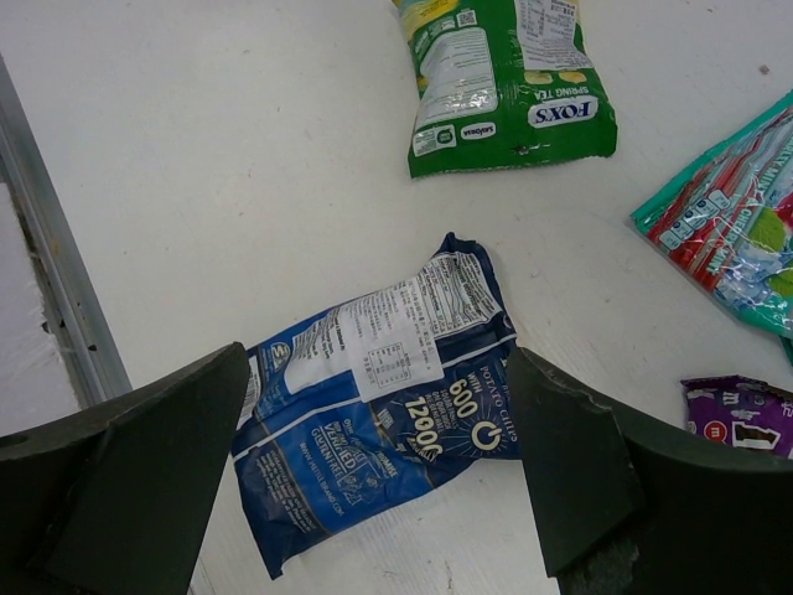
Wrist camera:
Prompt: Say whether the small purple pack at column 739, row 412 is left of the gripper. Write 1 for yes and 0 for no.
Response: 0

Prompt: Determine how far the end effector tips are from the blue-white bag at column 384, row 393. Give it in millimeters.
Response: 135

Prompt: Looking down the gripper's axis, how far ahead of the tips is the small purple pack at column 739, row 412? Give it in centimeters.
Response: 3.4

